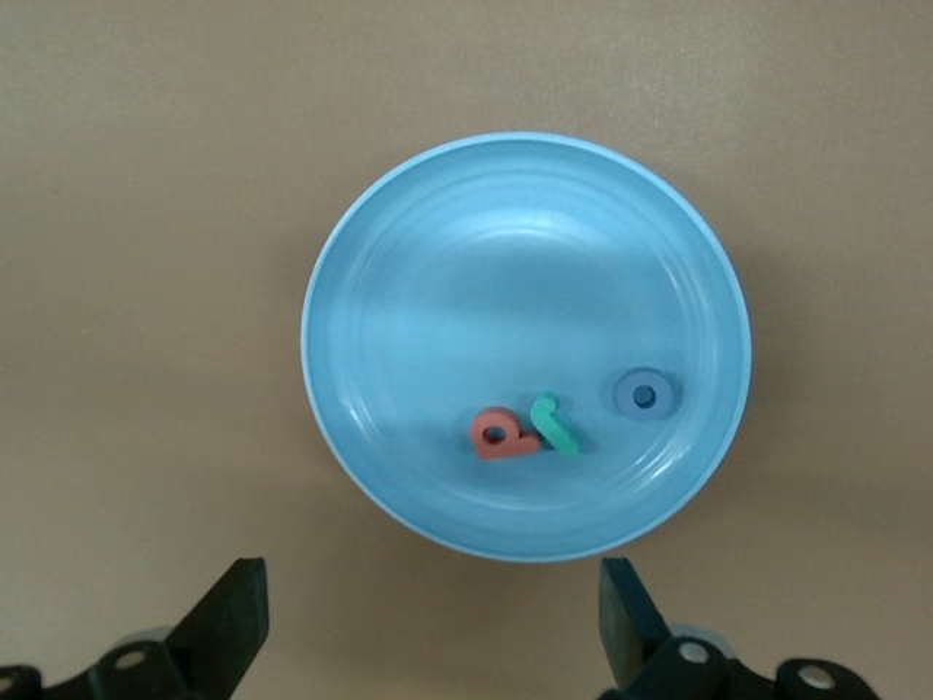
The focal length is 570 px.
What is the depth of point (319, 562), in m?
0.33
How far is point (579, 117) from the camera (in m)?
0.24
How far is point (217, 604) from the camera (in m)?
0.12
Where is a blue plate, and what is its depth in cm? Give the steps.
Location: (408, 263)
Edge pixels: (301, 347), (751, 347)
Apparent size = 751 - 301 = 450 px
Real size ≈ 19.6 cm
Depth = focal length * real size / apparent size = 570 * 19.6 / 450 = 24.8 cm
